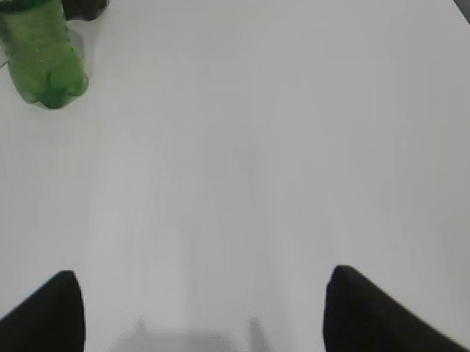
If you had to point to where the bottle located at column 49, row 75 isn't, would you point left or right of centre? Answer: right
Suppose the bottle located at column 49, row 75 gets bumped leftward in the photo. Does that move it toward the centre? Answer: no
